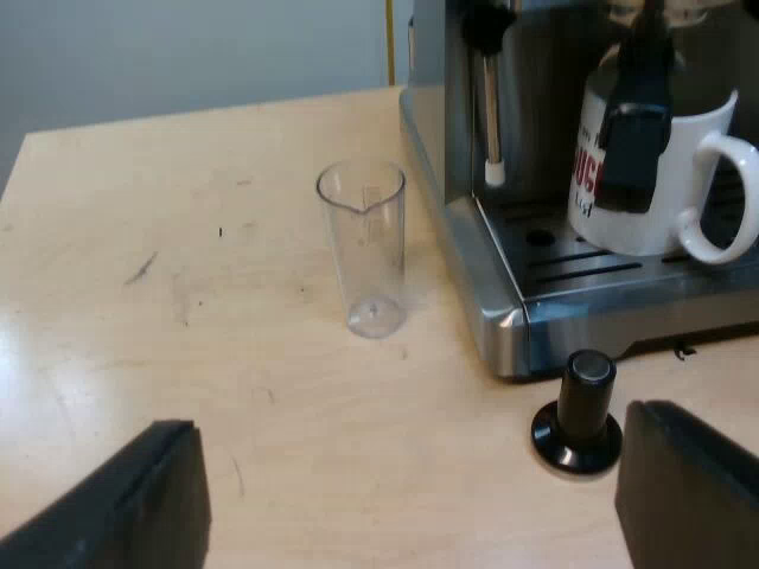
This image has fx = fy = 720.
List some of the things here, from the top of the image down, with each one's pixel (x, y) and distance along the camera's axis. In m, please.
1. silver espresso machine: [491, 104]; 0.430 m
2. white mug: [696, 142]; 0.384 m
3. clear plastic measuring cup: [362, 200]; 0.434 m
4. black coffee tamper: [575, 433]; 0.385 m

